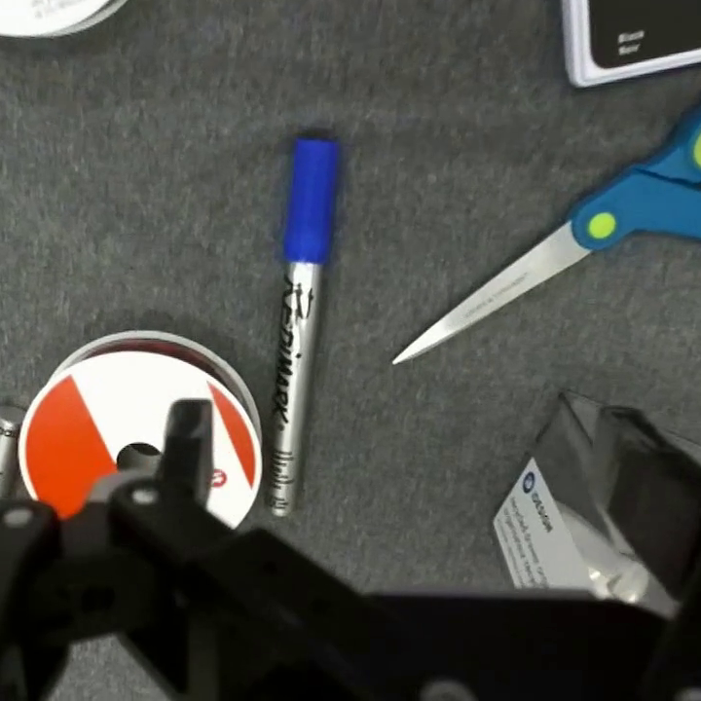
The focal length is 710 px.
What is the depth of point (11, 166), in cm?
27.4
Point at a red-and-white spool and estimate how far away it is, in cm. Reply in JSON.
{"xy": [114, 387], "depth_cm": 28.3}
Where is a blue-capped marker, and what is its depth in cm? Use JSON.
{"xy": [313, 191], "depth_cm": 26.3}
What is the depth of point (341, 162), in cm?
27.1
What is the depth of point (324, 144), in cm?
25.8
